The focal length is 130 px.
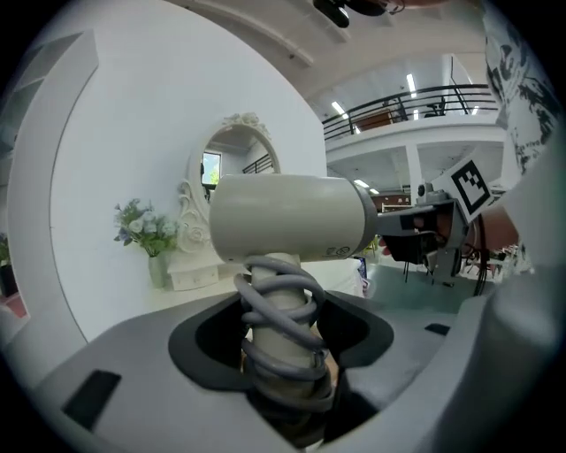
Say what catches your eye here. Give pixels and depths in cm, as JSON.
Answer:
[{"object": "barrel", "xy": [292, 218], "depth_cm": 7.5}]

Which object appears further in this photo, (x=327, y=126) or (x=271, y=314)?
(x=327, y=126)

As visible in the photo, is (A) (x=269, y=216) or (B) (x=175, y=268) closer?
(A) (x=269, y=216)

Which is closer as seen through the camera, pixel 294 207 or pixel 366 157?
pixel 294 207

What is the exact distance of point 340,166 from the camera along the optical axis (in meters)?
3.758

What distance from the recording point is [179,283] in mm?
387

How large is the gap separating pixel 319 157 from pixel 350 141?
7.028 feet

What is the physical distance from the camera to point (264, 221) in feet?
0.239

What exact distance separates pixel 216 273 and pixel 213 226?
1.641ft

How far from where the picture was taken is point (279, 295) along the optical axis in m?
0.064

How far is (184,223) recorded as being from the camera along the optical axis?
481 millimetres

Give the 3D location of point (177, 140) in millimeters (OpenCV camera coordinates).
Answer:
(-457, -378, 432)

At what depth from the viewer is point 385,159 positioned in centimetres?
268.2

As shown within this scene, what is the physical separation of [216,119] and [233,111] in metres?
0.124

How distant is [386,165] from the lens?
9.800ft

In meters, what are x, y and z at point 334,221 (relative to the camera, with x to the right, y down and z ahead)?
(0.032, -0.003, 0.078)

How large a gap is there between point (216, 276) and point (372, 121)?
395.1cm

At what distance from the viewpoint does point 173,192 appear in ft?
1.489
